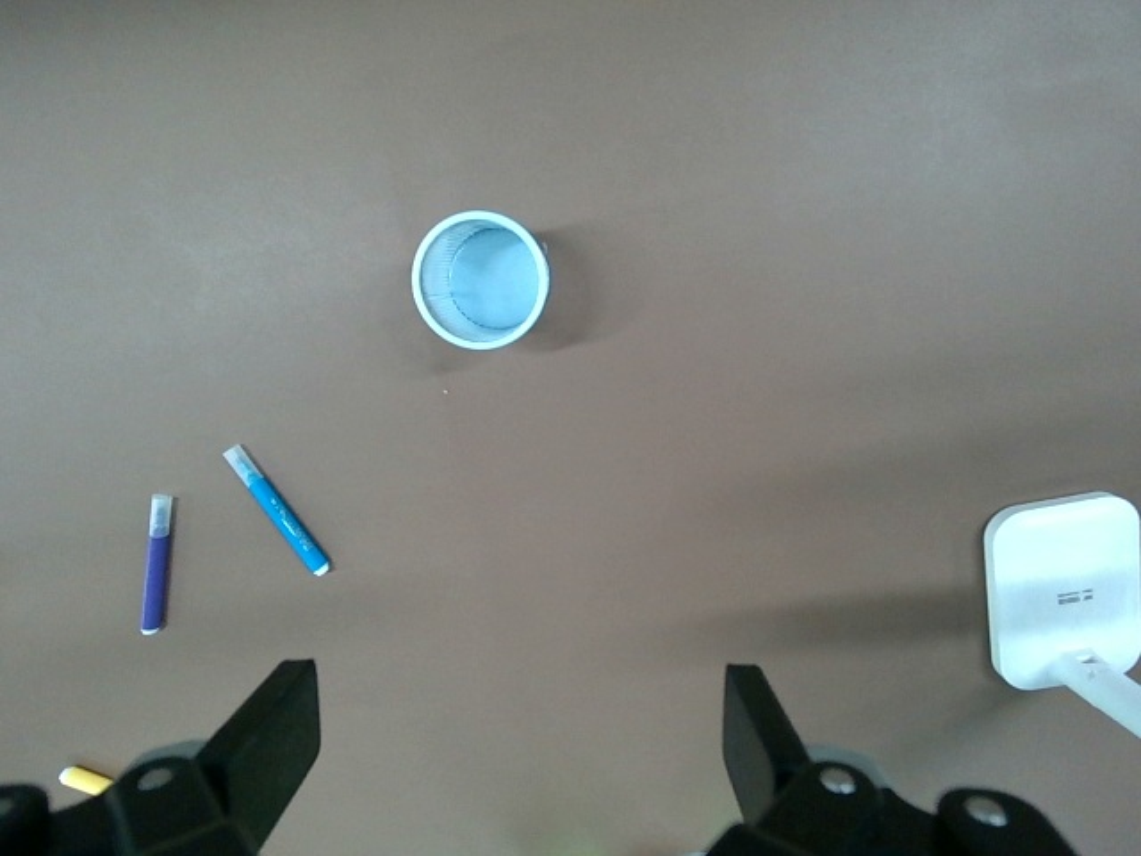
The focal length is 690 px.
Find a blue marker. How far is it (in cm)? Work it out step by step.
Pixel: (295, 534)
Edge pixels: (230, 447), (323, 571)
Size in the image = sqrt((323 - 230)^2 + (571 - 447)^2) = 155 px
Actual size ≈ 13.2 cm
Distance from the camera = focal length * actual size / size in the image = 690 * 13.2 / 155 = 58.8 cm
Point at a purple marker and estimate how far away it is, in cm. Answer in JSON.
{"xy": [155, 580], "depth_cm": 60.6}
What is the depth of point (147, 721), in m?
0.646
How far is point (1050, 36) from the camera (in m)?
0.497
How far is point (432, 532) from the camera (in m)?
0.595
